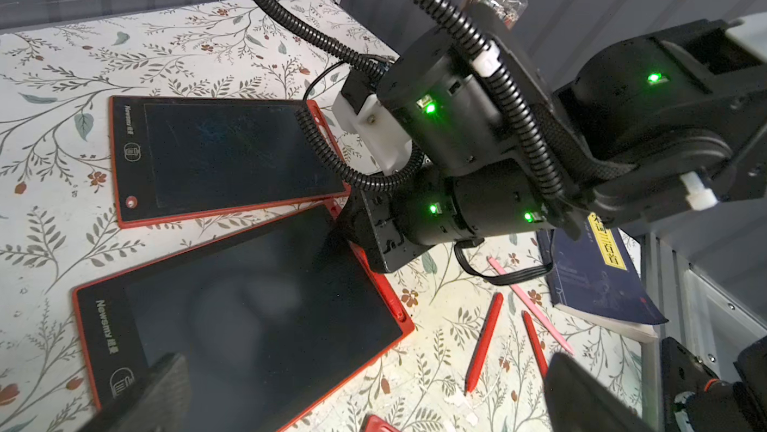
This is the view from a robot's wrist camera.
How far past the fingertips, in the pointing direction, is the red stylus at pixel x=500, y=298 (centimeters)? Round it. Digits only.
Answer: 22
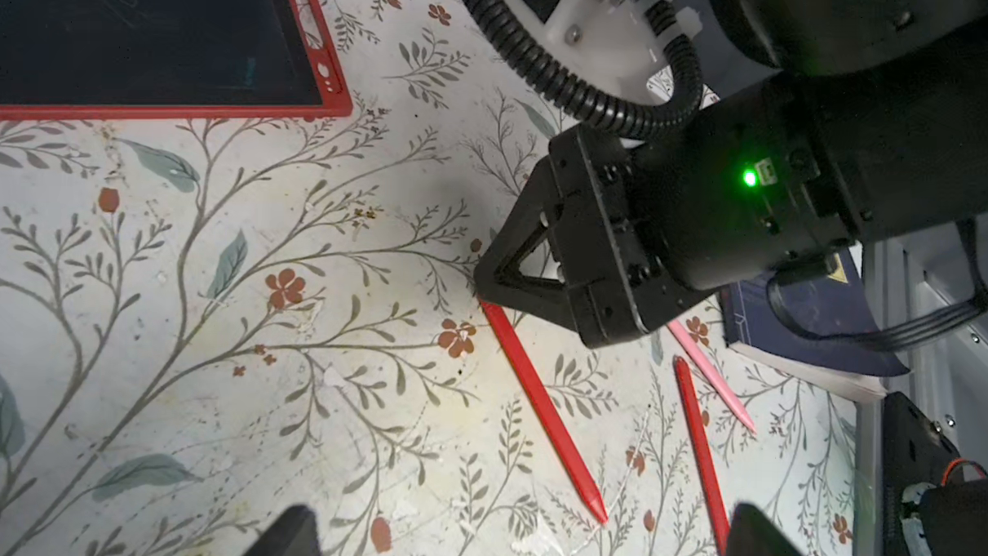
How far past the fingertips, in the pointing direction, is the red stylus at pixel x=532, y=385 (centimeters)? Round it. Digits only.
Answer: 13
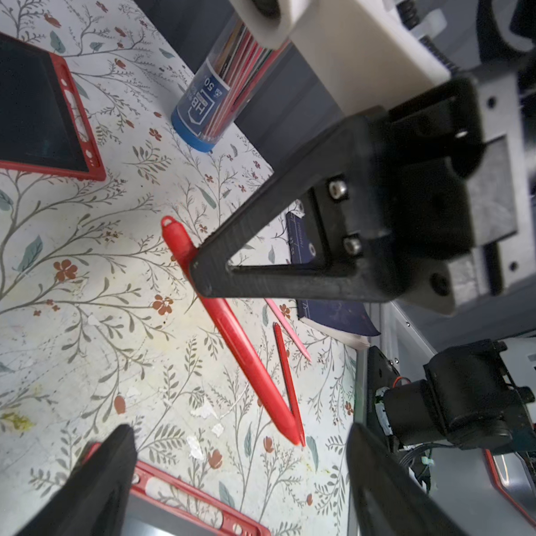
How far past the fingertips, in the pointing direction, is the floral table cover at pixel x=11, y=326 (centimeters)? Round it. Digits only.
Answer: 8
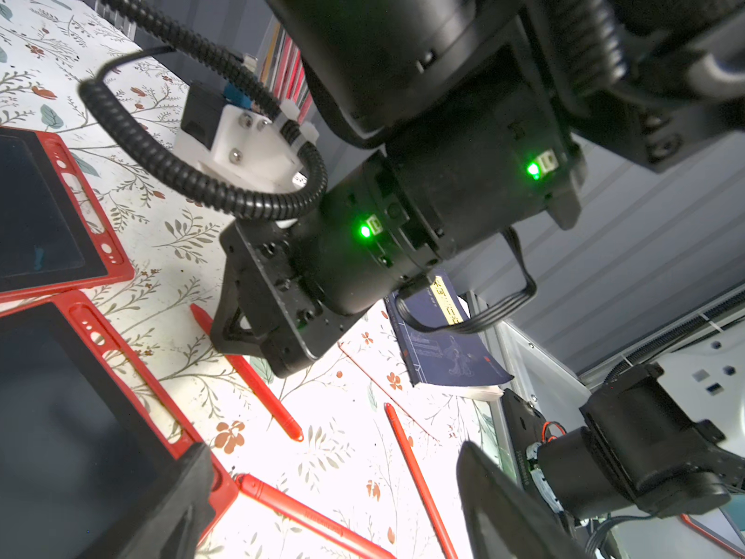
How far past the fingertips, in the pointing direction, is the red stylus at pixel x=249, y=375 (centimeters)? Round it. Digits only.
Answer: 10
